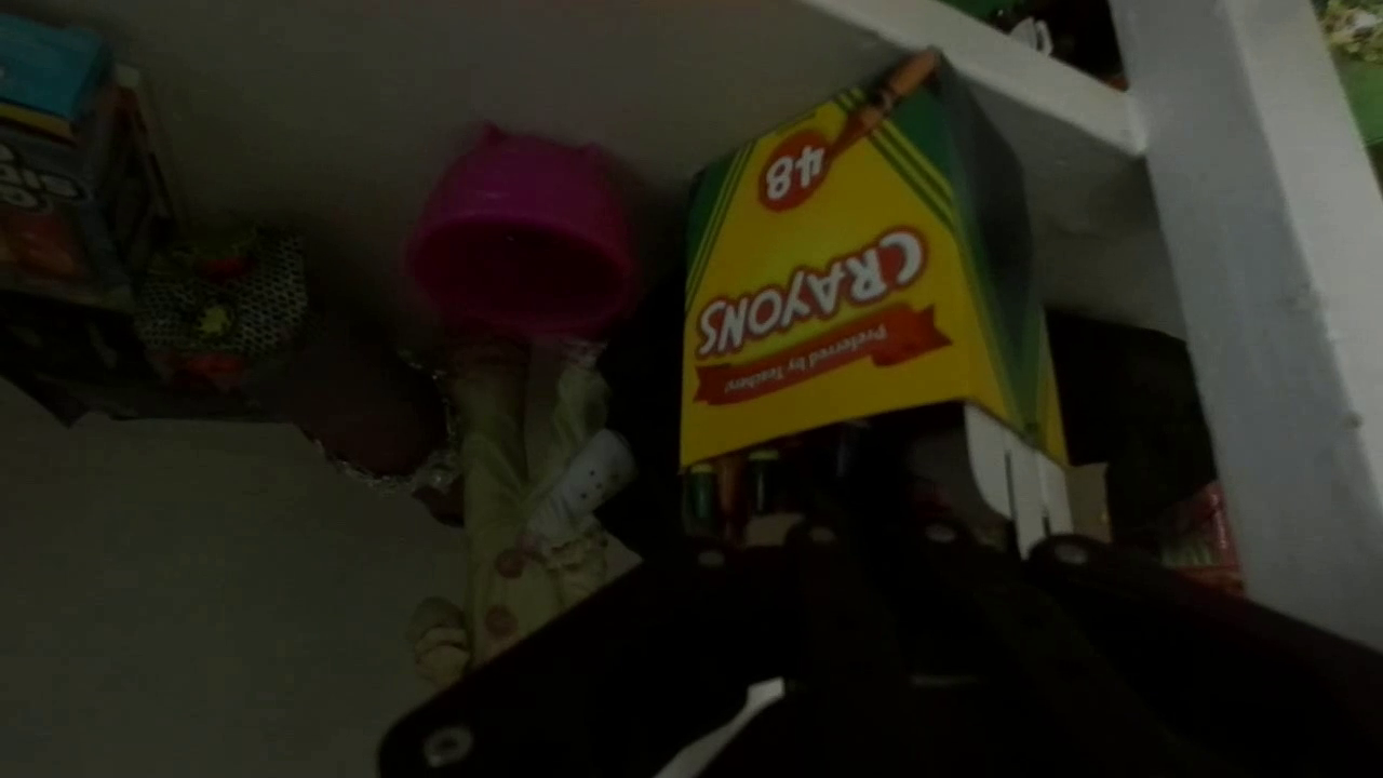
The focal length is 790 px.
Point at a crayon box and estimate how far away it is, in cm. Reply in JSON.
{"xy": [821, 292], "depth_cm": 16.7}
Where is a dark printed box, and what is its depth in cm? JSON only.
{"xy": [54, 217], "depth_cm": 19.2}
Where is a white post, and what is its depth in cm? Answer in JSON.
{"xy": [1286, 325], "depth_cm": 16.6}
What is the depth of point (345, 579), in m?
0.44
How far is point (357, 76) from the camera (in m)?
0.18
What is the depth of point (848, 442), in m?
0.15
